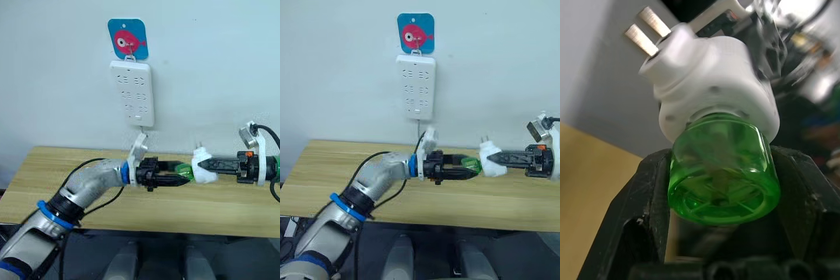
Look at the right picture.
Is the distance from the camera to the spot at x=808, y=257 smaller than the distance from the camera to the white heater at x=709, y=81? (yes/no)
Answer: yes
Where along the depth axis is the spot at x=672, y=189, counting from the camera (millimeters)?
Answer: 82
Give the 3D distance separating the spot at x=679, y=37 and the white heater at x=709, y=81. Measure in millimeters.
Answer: 29
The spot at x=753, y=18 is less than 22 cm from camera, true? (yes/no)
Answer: yes
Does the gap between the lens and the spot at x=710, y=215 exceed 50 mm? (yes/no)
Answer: yes
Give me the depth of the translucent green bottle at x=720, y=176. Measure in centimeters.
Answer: 8
